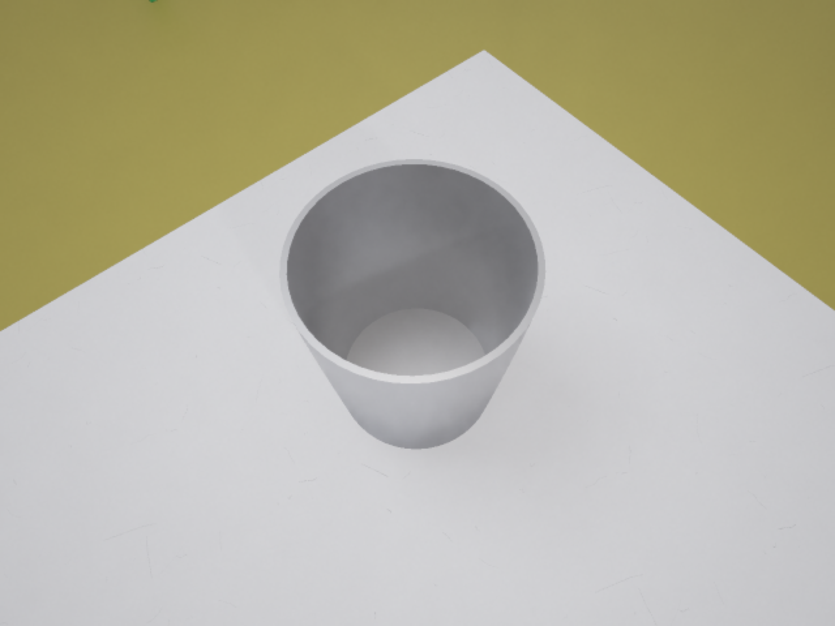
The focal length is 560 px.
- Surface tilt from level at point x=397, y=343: 0 degrees
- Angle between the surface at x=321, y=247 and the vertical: 3 degrees
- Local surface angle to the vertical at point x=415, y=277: 4 degrees
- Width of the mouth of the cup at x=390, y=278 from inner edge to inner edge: 3.7 inches
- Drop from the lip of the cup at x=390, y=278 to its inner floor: 4.4 inches
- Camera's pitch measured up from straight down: 28 degrees
